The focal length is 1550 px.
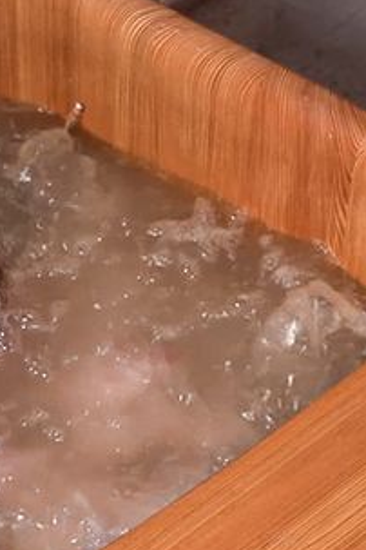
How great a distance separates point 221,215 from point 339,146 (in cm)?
25

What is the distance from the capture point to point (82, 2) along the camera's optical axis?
6.74 feet

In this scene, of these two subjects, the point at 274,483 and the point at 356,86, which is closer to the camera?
the point at 274,483

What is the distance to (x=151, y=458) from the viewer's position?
1.81m

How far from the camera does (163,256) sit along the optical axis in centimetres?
201

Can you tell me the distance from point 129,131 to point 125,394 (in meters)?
0.41

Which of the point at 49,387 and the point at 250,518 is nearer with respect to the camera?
the point at 250,518

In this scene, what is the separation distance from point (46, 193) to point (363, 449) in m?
0.83

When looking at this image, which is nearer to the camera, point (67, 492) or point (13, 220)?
point (67, 492)

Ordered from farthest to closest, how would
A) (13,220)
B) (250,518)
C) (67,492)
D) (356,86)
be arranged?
(356,86), (13,220), (67,492), (250,518)

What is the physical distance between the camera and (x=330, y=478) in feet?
4.58

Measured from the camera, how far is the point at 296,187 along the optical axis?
6.30ft

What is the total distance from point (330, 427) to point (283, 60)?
194cm

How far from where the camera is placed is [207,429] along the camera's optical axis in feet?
6.01

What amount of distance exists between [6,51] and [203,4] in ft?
4.08

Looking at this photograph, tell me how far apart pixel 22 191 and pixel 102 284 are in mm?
216

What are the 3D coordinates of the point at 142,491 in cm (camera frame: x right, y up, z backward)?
(-5, -25, -178)

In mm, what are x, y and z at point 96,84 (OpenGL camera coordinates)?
(-115, 255, -2111)

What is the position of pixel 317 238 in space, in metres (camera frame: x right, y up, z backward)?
(0.17, 0.05, -1.95)

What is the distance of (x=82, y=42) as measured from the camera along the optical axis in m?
2.09

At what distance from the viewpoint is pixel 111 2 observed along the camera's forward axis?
6.65ft

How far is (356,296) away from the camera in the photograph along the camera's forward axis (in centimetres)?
190

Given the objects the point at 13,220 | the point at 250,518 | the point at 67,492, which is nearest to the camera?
the point at 250,518
